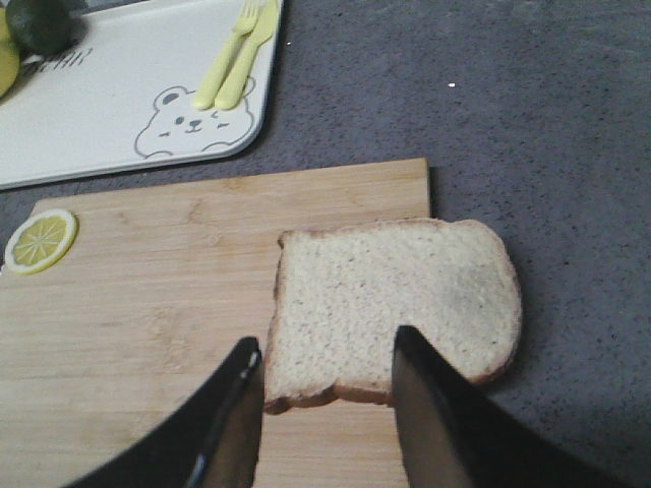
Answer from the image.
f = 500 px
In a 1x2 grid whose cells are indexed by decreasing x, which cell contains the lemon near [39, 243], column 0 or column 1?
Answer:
column 1
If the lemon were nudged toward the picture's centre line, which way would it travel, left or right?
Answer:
right
